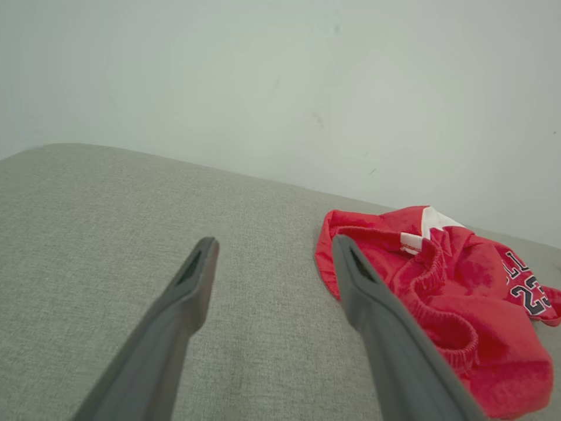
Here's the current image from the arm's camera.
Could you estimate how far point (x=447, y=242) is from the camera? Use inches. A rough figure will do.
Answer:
12 inches
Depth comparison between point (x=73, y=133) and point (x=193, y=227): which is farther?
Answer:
Point (x=73, y=133)
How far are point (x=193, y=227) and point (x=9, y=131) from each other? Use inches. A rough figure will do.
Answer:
26 inches
